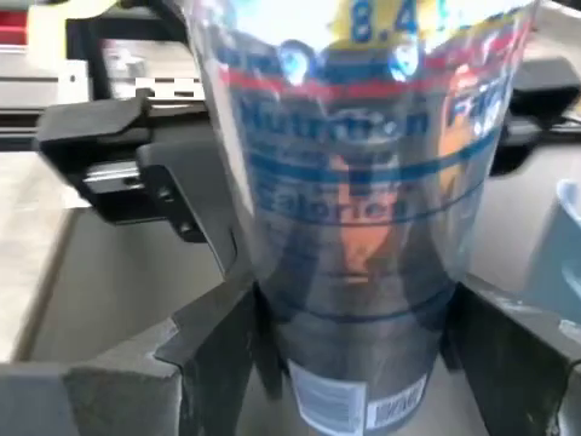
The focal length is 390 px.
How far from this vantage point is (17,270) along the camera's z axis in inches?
13.46

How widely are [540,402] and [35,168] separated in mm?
512

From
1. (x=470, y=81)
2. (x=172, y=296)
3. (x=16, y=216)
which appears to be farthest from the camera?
(x=16, y=216)

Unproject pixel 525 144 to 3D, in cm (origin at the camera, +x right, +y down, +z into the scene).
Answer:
(8.8, -2.7, 14.0)

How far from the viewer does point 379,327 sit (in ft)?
0.269

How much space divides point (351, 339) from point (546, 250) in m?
0.249

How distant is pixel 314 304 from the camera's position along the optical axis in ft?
0.267

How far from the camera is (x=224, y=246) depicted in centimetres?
11.5

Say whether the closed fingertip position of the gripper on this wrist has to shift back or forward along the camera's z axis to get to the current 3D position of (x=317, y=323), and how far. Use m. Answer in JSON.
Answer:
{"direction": "back", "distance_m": 0.024}

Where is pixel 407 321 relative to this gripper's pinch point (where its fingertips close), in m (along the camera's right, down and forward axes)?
(0.007, 0.003, -0.025)

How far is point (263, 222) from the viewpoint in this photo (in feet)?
0.246

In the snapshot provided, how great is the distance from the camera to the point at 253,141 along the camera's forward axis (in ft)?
0.210

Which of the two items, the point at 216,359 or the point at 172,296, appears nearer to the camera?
the point at 216,359

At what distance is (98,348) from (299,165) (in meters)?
0.287

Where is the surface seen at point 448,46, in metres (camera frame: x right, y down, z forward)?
(0.021, -0.023, 0.051)

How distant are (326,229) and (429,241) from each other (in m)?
0.020

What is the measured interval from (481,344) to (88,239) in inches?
14.63

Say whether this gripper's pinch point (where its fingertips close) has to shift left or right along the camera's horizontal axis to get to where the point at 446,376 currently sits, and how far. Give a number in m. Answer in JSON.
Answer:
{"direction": "right", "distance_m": 0.101}

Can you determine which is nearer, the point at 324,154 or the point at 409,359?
the point at 324,154

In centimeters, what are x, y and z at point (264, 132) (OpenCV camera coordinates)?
(-0.4, -1.3, 6.2)

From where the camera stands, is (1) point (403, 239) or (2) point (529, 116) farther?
(2) point (529, 116)

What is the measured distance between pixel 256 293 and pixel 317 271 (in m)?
0.028

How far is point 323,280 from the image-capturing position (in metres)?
0.076

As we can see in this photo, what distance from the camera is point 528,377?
69 mm

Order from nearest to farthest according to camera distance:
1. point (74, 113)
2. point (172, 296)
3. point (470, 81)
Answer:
point (470, 81), point (74, 113), point (172, 296)

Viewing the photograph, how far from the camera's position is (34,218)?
391 mm

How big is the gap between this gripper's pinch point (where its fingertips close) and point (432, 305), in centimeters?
2.8
